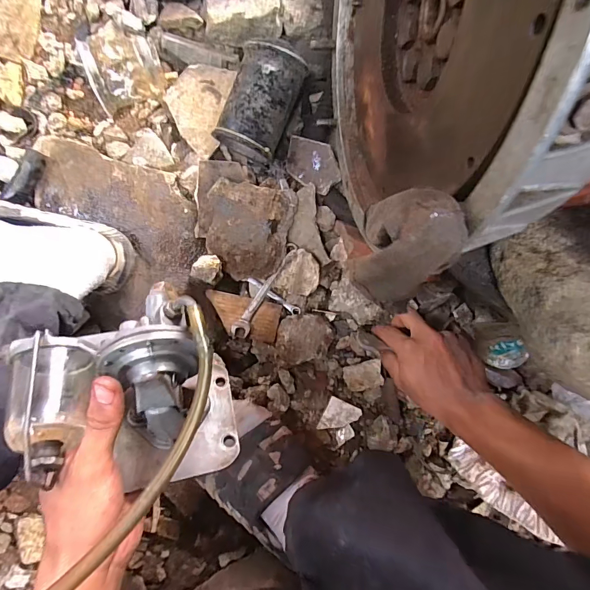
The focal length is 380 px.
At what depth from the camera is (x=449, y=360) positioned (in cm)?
40.4

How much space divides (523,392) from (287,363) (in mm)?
302

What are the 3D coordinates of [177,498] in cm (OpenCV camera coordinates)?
(-15.2, 26.2, 49.3)

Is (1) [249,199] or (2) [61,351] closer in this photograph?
(2) [61,351]

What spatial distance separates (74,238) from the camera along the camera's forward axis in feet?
1.393

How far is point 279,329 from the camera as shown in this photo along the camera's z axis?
49.0 cm

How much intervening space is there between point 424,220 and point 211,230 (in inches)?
13.01

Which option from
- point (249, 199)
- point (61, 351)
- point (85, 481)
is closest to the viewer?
point (85, 481)

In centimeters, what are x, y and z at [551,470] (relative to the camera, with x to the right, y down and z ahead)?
(21.5, 14.7, 32.0)

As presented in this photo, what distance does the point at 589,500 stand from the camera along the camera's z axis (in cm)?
29.9

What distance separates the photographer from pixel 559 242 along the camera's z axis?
15.00 inches

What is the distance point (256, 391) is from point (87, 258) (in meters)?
0.253

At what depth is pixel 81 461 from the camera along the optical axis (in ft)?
0.791

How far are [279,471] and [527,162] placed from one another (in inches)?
15.33

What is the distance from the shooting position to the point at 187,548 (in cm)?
50.0

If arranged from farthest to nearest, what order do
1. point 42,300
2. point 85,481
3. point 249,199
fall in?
1. point 249,199
2. point 42,300
3. point 85,481

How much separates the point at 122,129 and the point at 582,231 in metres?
0.550

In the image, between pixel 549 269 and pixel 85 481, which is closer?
pixel 85 481

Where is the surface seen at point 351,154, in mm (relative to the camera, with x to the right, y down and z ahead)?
(63, -155, 421)

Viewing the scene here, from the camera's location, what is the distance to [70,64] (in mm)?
501

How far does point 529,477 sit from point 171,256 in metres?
0.447

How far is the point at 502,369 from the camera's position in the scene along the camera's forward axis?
0.495 metres

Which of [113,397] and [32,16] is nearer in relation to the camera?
[113,397]
